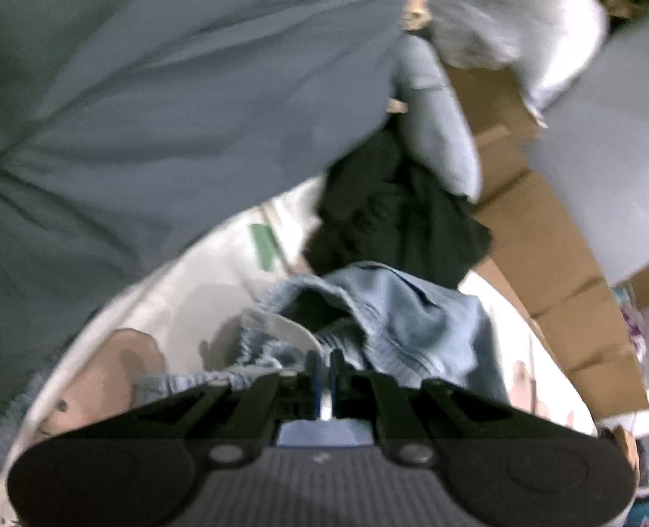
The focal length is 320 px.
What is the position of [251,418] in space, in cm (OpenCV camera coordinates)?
(-1.8, 3.8, 7.1)

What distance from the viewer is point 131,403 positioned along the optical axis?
0.23 metres

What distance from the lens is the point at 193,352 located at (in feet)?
0.91

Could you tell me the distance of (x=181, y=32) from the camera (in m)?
0.15

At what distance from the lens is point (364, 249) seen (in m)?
0.37

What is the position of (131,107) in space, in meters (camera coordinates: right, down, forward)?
(-0.124, -0.100, 0.162)

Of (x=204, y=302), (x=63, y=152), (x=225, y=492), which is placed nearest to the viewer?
(x=225, y=492)

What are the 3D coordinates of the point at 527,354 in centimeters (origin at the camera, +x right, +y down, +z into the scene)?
(43.3, 19.4, 57.3)

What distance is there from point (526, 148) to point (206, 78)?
0.61 meters

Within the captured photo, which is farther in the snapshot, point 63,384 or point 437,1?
point 437,1

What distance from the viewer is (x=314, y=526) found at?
0.04 m

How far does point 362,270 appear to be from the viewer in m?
0.32

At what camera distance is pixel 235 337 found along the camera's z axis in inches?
12.08

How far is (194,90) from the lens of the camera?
0.20 meters

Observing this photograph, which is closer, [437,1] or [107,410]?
[107,410]

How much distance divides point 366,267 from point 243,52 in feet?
0.77

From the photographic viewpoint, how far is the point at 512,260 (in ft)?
2.17

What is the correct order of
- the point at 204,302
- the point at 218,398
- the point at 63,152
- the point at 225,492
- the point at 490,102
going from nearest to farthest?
the point at 225,492 < the point at 218,398 < the point at 63,152 < the point at 204,302 < the point at 490,102

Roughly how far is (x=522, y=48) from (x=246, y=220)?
52.4 centimetres

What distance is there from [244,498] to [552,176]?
28.55 inches

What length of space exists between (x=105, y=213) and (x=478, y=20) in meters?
0.57

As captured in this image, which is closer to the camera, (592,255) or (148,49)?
(148,49)

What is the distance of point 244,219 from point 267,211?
0.03 meters
